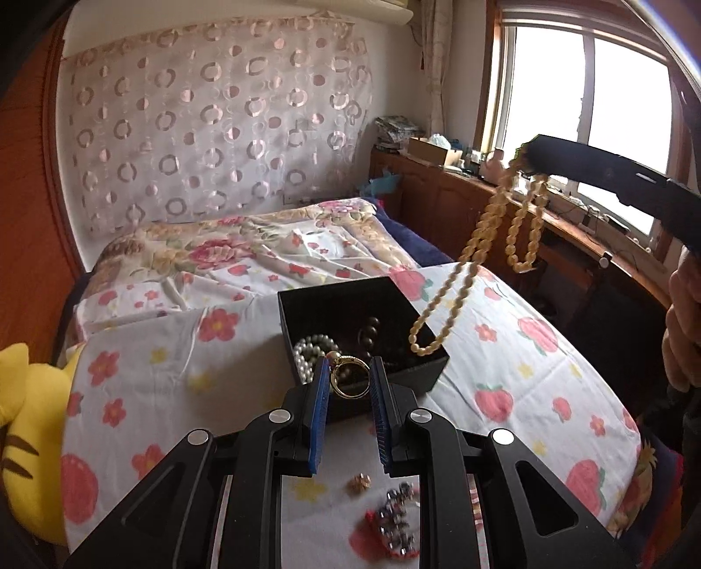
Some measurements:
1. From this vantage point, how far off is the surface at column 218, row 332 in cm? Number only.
28.8
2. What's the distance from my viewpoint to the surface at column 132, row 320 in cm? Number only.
52.1
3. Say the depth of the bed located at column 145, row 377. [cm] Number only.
22.2
